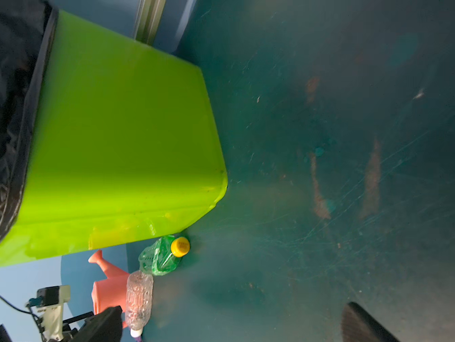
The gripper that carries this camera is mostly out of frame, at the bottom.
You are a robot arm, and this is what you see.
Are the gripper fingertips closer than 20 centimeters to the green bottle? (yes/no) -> No
